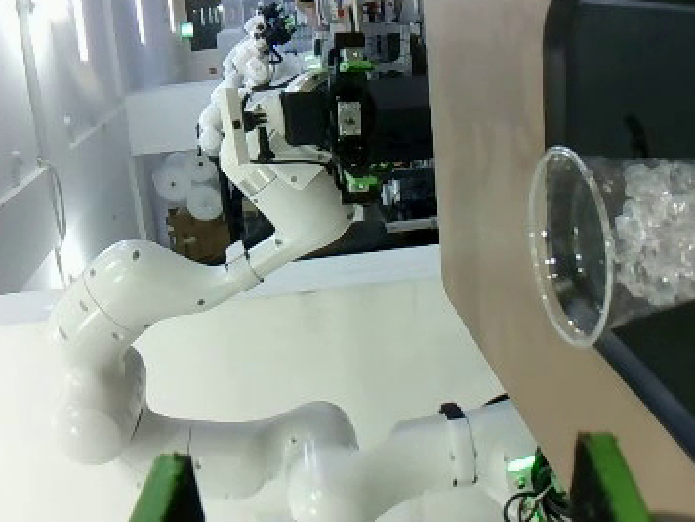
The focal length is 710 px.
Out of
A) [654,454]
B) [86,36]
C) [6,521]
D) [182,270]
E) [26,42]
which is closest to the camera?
[654,454]

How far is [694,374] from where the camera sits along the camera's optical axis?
0.392 meters

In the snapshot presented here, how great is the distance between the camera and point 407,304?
77.22 inches

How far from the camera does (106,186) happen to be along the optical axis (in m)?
5.119

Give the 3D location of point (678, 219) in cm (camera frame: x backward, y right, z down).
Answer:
(-28.3, 14.6, -1.7)

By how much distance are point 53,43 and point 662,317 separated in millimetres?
4454

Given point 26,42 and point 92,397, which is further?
point 26,42

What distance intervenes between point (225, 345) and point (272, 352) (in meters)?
0.135

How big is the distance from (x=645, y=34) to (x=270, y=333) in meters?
1.638

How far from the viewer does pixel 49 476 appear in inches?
78.46

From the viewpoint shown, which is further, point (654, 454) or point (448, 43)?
point (448, 43)

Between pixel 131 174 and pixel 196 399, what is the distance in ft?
14.377

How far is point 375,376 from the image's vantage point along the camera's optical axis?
2028mm

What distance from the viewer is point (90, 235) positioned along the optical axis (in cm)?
465.0

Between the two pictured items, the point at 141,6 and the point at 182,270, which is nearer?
the point at 182,270

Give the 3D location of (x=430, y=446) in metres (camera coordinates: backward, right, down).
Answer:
(-0.916, 0.112, 0.251)

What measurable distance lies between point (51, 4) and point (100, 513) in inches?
132.62

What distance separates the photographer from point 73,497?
2029 millimetres

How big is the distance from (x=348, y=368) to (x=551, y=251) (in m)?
1.691

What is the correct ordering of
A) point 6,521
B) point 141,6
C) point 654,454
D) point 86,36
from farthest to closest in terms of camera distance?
point 141,6
point 86,36
point 6,521
point 654,454

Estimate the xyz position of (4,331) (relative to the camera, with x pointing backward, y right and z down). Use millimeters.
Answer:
(-1818, -975, 205)

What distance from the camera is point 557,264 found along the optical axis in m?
0.348

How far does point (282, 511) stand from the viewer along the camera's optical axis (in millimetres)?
2244
